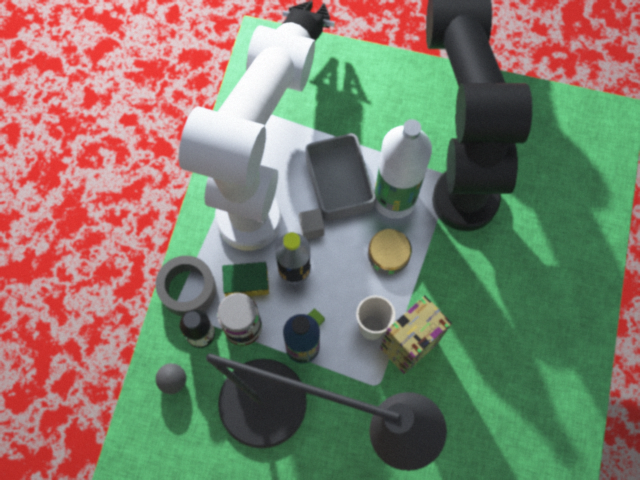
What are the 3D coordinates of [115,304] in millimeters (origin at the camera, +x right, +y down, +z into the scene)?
(-611, 193, 2364)

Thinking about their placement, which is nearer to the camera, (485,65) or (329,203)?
(485,65)

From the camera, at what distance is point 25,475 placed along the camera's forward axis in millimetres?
2200

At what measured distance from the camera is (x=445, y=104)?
5.528ft

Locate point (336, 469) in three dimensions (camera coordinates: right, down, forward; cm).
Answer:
(3.0, 41.7, 143.5)

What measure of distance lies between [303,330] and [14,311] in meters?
1.351

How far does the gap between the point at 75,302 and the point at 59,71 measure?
0.804 m

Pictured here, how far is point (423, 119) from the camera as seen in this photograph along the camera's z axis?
1673 millimetres

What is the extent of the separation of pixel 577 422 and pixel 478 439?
188mm

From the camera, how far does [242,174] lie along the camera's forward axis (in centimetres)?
118.1

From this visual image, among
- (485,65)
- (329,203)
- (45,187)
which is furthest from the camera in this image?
(45,187)

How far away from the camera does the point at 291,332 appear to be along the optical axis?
1.362 m

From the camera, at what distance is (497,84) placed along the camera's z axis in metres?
1.334

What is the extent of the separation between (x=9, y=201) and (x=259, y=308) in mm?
1294

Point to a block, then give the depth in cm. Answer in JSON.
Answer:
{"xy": [311, 224], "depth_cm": 154.7}

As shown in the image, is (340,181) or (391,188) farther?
(340,181)

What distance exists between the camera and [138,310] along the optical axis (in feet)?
7.735

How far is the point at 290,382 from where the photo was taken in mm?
1105
